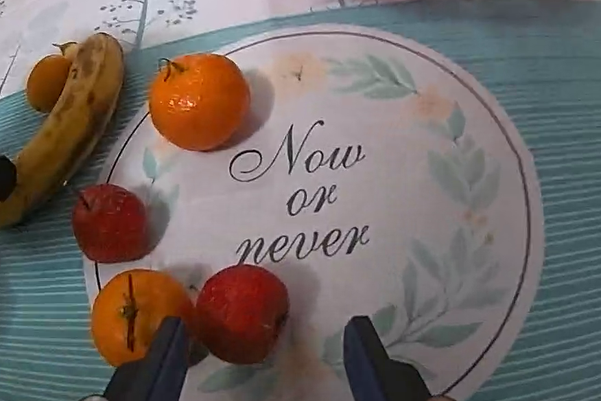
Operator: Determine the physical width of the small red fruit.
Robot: The real-world width of the small red fruit is close to 29 mm.
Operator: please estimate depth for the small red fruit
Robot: The camera's distance to the small red fruit comes out to 126 mm.
